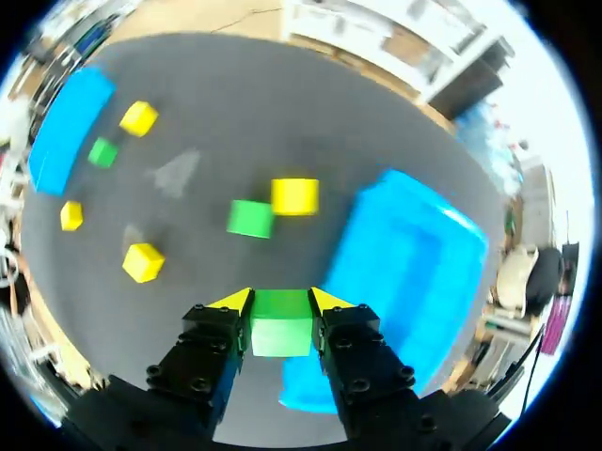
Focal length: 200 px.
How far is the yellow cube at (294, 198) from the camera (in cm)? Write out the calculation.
Physical size ~ 3.3 cm
Opposite edges: (294, 178), (294, 215)
Size in the image = 215 - 178 = 37 px
Distance = focal length * physical size / size in the image = 200 * 3.3 / 37 = 17.8 cm
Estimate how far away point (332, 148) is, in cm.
20.8
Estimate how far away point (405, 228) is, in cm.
20.0
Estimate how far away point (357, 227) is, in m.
0.173
